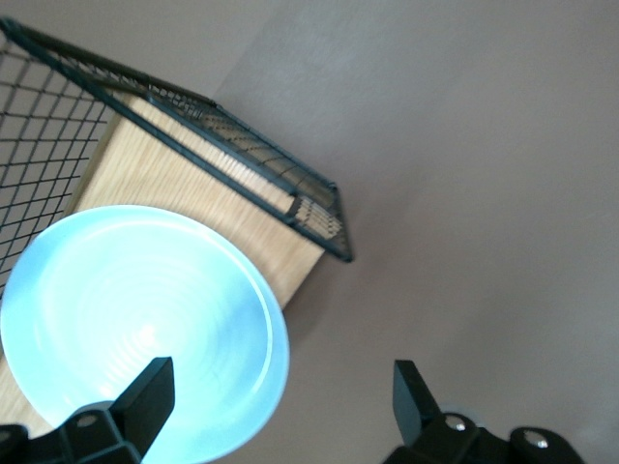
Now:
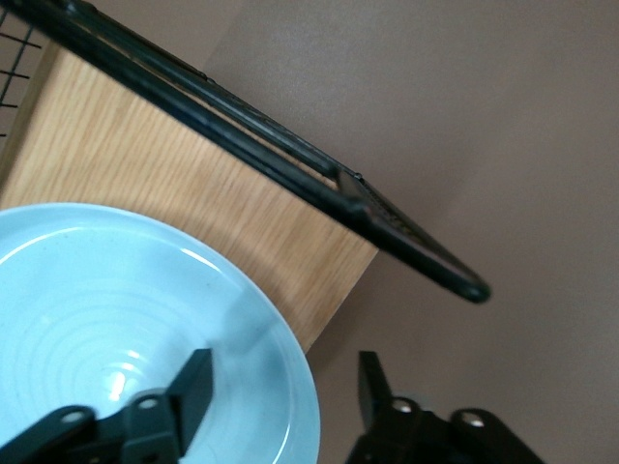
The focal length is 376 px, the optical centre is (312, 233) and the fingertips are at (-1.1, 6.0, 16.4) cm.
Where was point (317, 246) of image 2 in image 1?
[289, 239]
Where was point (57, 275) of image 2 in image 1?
[118, 250]
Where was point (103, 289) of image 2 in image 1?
[148, 261]
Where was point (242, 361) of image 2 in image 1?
[239, 311]
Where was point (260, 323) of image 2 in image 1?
[252, 286]
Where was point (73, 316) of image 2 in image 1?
[127, 278]
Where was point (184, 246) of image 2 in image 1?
[203, 234]
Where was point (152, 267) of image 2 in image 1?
[180, 247]
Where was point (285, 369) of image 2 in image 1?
[268, 317]
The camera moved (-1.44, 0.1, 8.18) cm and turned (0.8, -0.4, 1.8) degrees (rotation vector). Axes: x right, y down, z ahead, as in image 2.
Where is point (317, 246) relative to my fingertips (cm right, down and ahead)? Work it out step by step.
In image 1: (289, 239)
Lens distortion: small
Without the rotation = (289, 239) rotated by (-0.8, 0.4, -1.8) degrees = (292, 245)
Parallax in x = 292 - 317 = -25 px
Pixels from centre = 292 - 312 = -20 px
Depth = (focal length * move right - pixels from centre * move ahead) / parallax = (376 * (-1.44) - (-20) * 8.18) / (-25) = (-541.44 - (-163.6)) / (-25) = -377.84 / (-25) = 15.1 cm
Right of the camera = (x - centre x) * depth / focal length = (317 - 312) * 15.1 / 376 = 0.2 cm
Down from the camera = (y - centre y) * depth / focal length = (246 - 233) * 15.1 / 376 = 0.5 cm
Offset = (right, down, depth) - fingertips = (0.2, 0.5, 15.1) - (-1.1, 6.0, 16.4) = (1.3, -5.5, -1.3) cm
Would closing now pinch that exact spot? no
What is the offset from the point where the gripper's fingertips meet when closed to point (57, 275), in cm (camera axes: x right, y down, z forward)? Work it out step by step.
In image 1: (118, 250)
Lens distortion: small
Without the rotation = (118, 250) rotated by (-0.8, 0.4, -1.8) degrees = (122, 261)
Parallax in x = 122 - 57 = 65 px
Pixels from centre = 122 - 312 = -190 px
Depth = (focal length * move right - pixels from centre * move ahead) / parallax = (376 * (-1.44) - (-190) * 8.18) / 65 = (-541.44 - (-1554.2)) / 65 = 1012.76 / 65 = 15.6 cm
Right of the camera = (x - centre x) * depth / focal length = (57 - 312) * 15.6 / 376 = -10.6 cm
Down from the camera = (y - centre y) * depth / focal length = (275 - 233) * 15.6 / 376 = 1.7 cm
Offset = (right, down, depth) - fingertips = (-10.6, 1.7, 15.6) - (-1.1, 6.0, 16.4) = (-9.5, -4.3, -0.8) cm
Would closing now pinch that exact spot? no
